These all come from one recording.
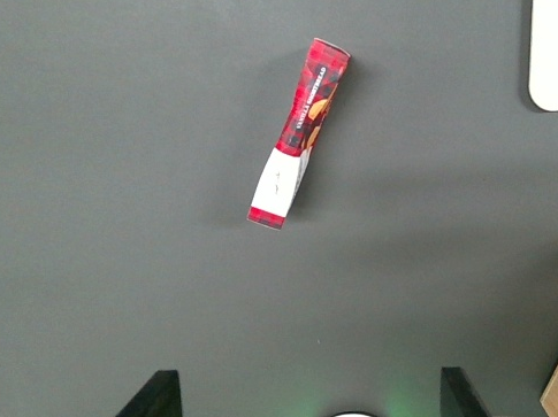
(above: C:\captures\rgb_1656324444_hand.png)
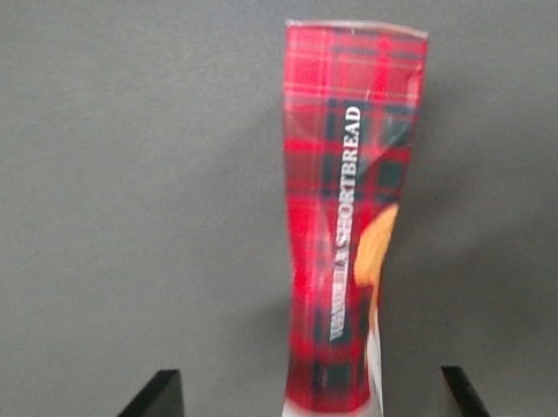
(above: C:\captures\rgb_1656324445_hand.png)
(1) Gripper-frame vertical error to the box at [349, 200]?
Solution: up 6.5 centimetres
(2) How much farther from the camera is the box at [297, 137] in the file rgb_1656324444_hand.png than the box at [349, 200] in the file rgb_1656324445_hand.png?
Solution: 35.8 centimetres
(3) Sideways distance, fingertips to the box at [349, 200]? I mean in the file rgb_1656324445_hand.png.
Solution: right 1.5 centimetres
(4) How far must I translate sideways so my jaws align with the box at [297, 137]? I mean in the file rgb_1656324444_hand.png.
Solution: left 3.3 centimetres
